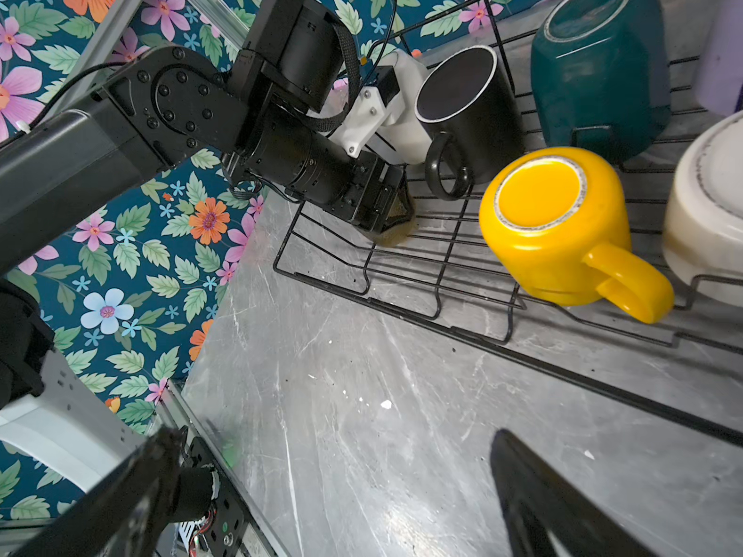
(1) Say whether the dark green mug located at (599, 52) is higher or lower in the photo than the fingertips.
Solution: higher
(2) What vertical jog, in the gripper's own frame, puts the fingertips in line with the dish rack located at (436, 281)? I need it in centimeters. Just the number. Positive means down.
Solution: 9.6
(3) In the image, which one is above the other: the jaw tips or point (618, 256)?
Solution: point (618, 256)
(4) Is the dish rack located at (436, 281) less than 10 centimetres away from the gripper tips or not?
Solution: no
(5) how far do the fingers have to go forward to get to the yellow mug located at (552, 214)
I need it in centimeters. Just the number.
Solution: 12.3
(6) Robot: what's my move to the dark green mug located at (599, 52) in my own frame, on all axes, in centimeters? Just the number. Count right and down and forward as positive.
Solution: (17.7, -11.1, 17.8)
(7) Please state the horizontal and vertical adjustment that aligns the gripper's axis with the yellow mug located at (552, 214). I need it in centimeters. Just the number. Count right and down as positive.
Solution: (13.7, -2.6)
